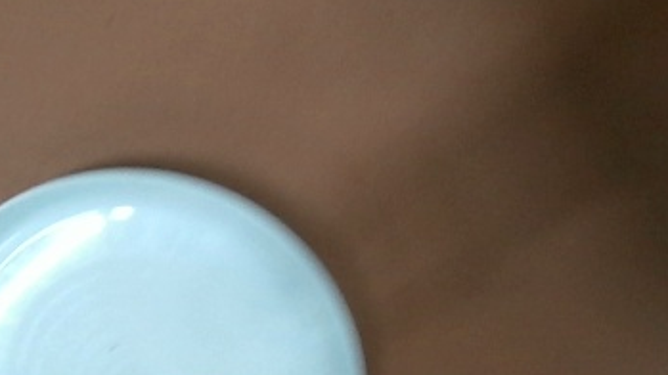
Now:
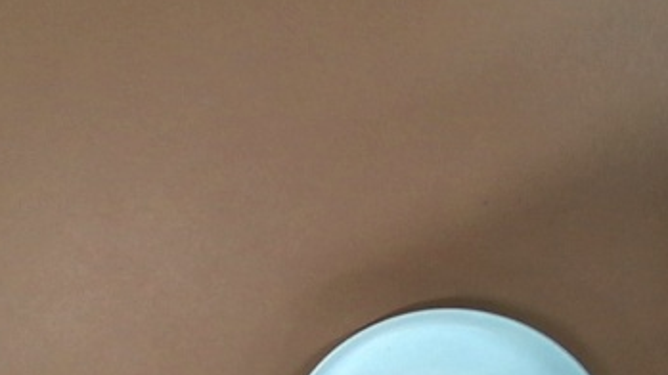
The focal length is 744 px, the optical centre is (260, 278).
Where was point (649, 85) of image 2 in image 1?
out of view
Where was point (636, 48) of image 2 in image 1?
out of view
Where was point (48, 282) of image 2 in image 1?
out of view
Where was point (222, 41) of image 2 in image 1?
out of view
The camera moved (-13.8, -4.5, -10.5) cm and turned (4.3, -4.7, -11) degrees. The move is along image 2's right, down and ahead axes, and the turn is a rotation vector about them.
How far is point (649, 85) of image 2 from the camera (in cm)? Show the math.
Match in image 1: out of view, so can't triangulate
Estimated depth ≈ 38.6 cm
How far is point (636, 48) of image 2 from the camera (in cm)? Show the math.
Match in image 1: out of view, so can't triangulate
Estimated depth ≈ 38.4 cm
